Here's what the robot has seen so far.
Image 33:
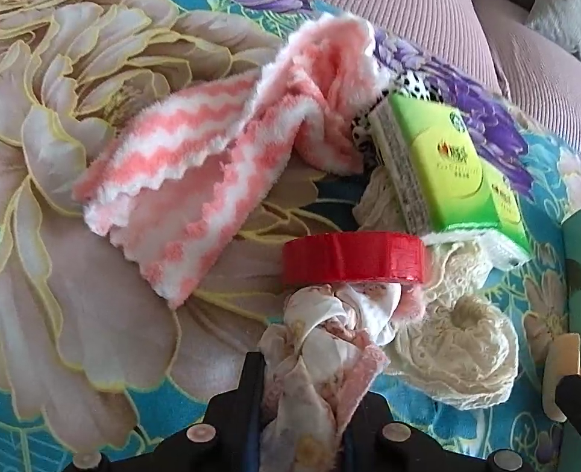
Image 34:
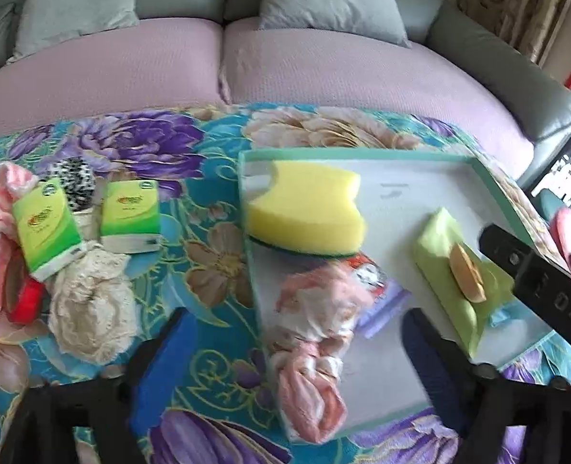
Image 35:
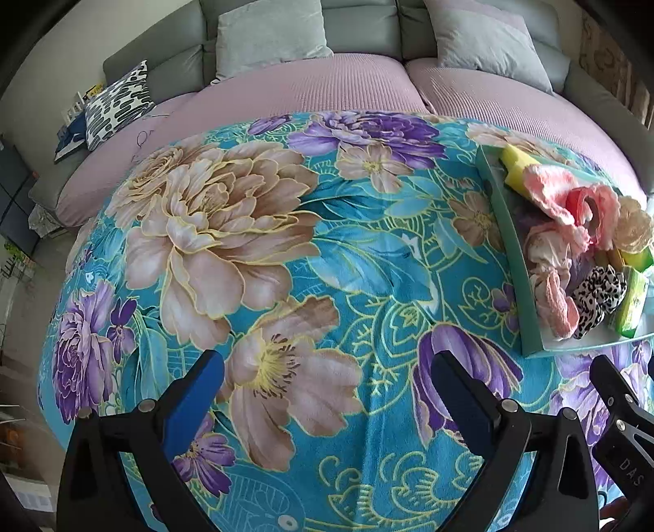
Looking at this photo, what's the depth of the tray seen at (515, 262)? 16.4 centimeters
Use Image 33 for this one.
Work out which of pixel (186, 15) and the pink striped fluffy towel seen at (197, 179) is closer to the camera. the pink striped fluffy towel seen at (197, 179)
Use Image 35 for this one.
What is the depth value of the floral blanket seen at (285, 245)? 21.8 centimeters
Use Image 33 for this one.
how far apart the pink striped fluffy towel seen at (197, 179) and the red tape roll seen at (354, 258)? 7.5 centimeters
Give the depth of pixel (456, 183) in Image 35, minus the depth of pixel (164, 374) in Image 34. 14.6 centimeters
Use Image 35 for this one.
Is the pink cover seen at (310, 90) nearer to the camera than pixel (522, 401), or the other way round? pixel (522, 401)
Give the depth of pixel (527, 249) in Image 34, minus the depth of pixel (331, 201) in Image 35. -12.3 centimeters
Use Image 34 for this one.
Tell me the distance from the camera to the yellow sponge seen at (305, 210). 19.0 centimeters
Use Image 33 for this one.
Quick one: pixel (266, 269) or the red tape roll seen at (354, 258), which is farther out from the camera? pixel (266, 269)
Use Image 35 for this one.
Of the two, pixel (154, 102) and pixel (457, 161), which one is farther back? pixel (154, 102)
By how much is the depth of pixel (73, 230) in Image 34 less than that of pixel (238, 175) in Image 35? 12.1 centimeters
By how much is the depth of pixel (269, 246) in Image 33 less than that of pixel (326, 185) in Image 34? 5.3 centimeters
